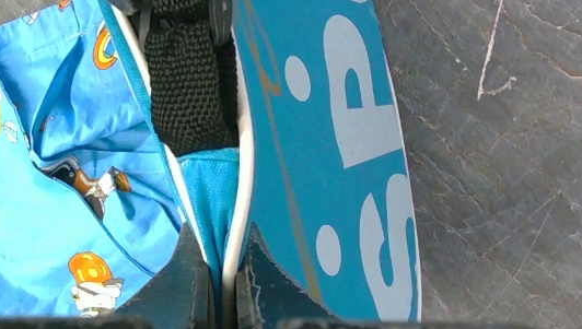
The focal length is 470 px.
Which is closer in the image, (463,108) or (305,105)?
(305,105)

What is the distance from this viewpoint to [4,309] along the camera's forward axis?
1.051ft

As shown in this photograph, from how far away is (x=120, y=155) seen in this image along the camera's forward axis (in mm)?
328

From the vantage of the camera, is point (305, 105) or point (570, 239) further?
point (570, 239)

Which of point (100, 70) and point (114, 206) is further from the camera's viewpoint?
point (100, 70)

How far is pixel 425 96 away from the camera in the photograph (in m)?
0.321

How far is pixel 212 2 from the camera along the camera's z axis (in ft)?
0.310

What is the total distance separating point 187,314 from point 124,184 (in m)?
0.262

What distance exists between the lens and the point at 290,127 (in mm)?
171

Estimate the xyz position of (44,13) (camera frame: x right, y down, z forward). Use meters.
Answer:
(-0.186, -0.114, 0.337)

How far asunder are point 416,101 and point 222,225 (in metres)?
0.245

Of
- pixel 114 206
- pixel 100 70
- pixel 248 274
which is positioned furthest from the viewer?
pixel 100 70

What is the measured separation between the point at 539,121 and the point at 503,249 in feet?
0.272

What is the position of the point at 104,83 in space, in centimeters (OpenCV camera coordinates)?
(-13.3, -5.8, 32.5)

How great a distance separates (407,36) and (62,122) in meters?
0.239

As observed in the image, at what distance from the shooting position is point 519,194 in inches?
12.44

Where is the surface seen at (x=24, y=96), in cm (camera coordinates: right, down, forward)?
(-20.4, -5.2, 34.0)

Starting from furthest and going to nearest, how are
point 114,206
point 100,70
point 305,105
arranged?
point 100,70
point 114,206
point 305,105

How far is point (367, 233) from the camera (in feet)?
0.737

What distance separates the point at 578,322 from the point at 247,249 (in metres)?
0.286

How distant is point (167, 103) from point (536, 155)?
0.279 meters

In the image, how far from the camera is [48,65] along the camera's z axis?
0.341m

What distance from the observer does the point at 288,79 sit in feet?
0.580
